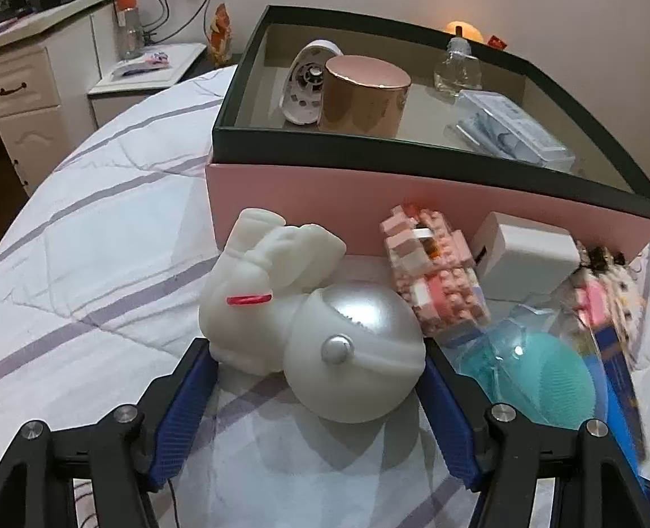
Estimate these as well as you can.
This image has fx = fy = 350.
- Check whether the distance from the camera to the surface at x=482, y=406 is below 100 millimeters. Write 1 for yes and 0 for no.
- 1
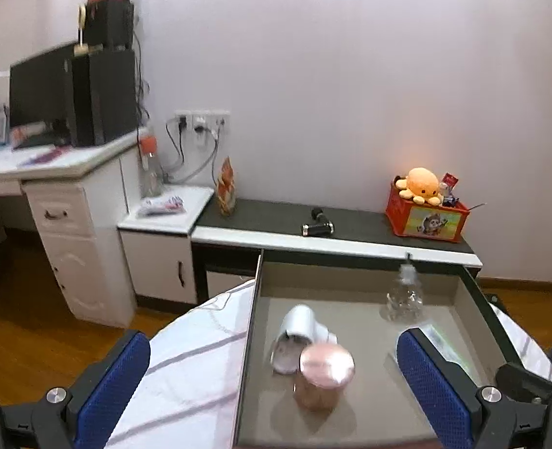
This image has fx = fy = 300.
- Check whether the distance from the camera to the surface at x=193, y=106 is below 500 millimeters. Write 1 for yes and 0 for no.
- 0
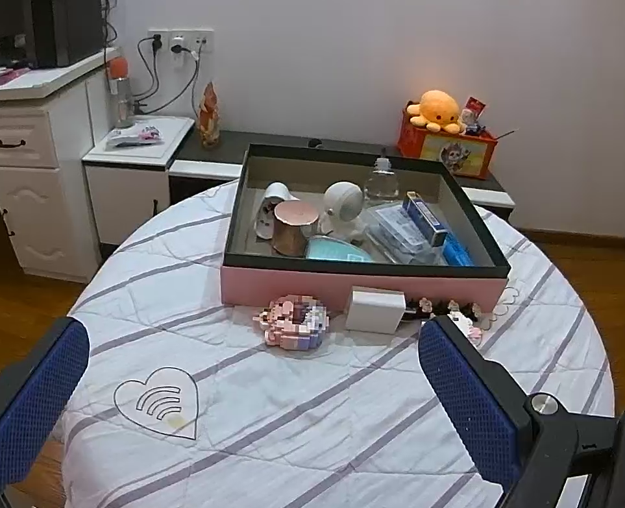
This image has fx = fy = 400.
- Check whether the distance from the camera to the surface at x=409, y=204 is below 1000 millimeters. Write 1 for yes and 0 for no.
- 1
